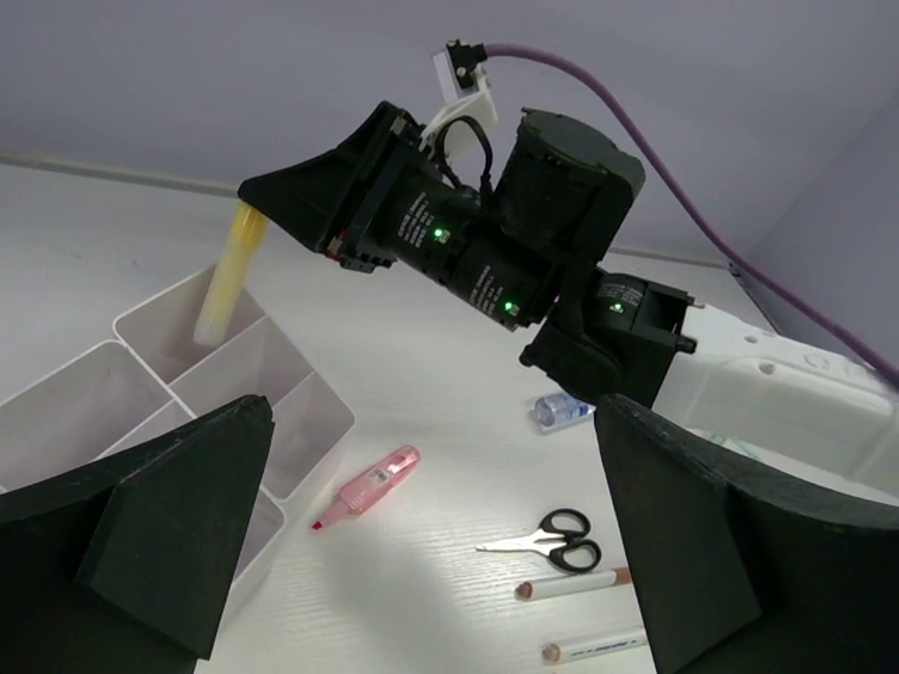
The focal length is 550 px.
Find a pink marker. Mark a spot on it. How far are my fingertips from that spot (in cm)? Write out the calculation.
Where the fingertips would meet: pixel (431, 405), depth ≈ 14.9 cm
Pink marker: pixel (370, 485), depth ≈ 45.4 cm
Ahead = object depth - fingertip depth = 45.4 - 14.9 = 30.5 cm
Right of the fingertips ≈ -6.3 cm
Down from the fingertips ≈ 10.0 cm
Distance = √(ahead² + right² + down²) = √(30.5² + (-6.3)² + 10.0²) = 32.7 cm
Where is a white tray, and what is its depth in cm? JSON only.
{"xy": [145, 382], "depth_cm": 34.2}
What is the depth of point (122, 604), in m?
0.085
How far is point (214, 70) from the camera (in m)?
0.595
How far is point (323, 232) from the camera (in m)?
0.327
